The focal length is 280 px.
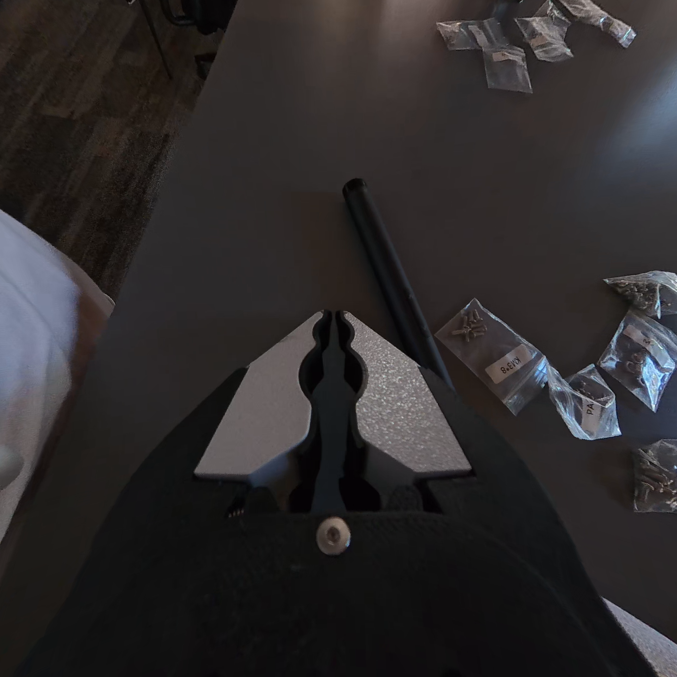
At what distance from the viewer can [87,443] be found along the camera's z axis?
0.129 m

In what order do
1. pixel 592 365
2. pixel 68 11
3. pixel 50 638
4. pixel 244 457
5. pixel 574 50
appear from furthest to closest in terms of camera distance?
pixel 68 11 → pixel 574 50 → pixel 592 365 → pixel 244 457 → pixel 50 638

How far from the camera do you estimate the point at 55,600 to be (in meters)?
0.111

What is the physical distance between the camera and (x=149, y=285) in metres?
0.157

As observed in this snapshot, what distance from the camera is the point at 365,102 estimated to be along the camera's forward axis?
0.227 metres

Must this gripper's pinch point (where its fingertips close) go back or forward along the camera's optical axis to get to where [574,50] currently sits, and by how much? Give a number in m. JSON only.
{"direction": "forward", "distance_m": 0.134}

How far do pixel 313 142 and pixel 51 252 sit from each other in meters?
0.178

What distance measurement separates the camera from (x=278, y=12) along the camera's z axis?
0.829 ft

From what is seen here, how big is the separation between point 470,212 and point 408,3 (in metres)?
0.255

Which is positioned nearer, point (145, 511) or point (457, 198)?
point (145, 511)

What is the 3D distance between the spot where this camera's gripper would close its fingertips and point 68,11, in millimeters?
3090

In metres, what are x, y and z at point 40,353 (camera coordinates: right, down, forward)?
(-0.137, 0.007, 0.131)

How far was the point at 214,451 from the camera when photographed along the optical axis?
69 millimetres

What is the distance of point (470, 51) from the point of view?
0.873 ft

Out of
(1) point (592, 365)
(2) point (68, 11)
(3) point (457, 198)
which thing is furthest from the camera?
(2) point (68, 11)

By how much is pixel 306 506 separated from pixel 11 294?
0.165m

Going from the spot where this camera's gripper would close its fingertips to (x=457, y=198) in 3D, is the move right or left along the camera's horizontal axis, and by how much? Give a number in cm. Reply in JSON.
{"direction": "right", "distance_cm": 8.7}

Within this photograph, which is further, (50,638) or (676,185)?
(676,185)

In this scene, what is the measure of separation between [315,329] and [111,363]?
0.107 meters

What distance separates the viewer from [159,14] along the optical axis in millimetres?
1834

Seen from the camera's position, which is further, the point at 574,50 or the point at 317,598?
the point at 574,50

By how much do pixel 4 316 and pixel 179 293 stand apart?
2.69 inches

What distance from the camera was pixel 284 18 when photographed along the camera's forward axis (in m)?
0.251

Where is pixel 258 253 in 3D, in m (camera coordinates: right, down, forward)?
(-0.048, -0.051, 0.172)

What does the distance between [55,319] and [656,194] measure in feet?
1.383

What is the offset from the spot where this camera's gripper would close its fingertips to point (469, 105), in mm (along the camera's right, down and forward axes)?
(112, -184, 87)

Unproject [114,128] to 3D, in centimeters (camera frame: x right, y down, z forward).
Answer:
(-120.3, -112.5, 152.5)
